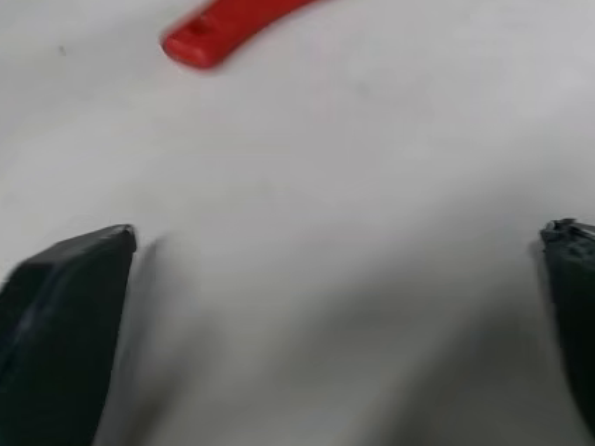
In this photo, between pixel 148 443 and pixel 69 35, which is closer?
pixel 148 443

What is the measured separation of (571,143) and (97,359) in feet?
0.335

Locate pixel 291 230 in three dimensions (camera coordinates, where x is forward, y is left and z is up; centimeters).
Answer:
(11.1, 0.1, -0.1)

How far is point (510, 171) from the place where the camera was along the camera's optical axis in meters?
0.115

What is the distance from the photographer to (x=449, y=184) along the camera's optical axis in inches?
4.53

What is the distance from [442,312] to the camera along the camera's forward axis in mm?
99

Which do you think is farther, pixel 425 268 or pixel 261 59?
pixel 261 59

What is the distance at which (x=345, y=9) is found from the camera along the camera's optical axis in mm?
157

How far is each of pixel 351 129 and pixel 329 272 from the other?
0.038 meters

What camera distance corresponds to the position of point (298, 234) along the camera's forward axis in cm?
11.1

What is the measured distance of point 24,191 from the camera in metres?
0.122

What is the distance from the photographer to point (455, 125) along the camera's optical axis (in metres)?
0.125

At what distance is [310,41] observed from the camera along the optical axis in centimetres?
14.9

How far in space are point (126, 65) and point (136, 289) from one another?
7.2cm

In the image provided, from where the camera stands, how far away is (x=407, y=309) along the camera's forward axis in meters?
0.100

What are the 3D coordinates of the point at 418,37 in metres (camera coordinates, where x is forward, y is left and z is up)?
(0.146, -0.032, 0.050)

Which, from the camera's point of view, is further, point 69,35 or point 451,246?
point 69,35

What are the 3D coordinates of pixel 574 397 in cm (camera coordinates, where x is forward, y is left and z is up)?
(8.8, -4.3, -2.7)

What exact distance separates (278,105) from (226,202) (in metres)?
0.031

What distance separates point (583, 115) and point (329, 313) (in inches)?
2.91

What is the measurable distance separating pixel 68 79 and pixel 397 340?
0.363 feet
